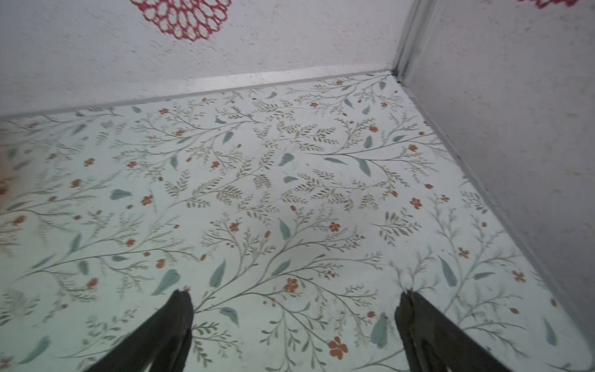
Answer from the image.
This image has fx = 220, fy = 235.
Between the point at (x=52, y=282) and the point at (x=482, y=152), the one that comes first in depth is the point at (x=52, y=282).
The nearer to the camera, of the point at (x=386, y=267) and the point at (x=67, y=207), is the point at (x=386, y=267).
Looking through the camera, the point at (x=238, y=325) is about 24.0 centimetres away.
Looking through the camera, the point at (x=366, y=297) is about 25.4 centimetres away.
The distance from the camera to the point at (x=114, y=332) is 23.7 centimetres.
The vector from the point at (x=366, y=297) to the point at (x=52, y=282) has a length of 37.4 centimetres.
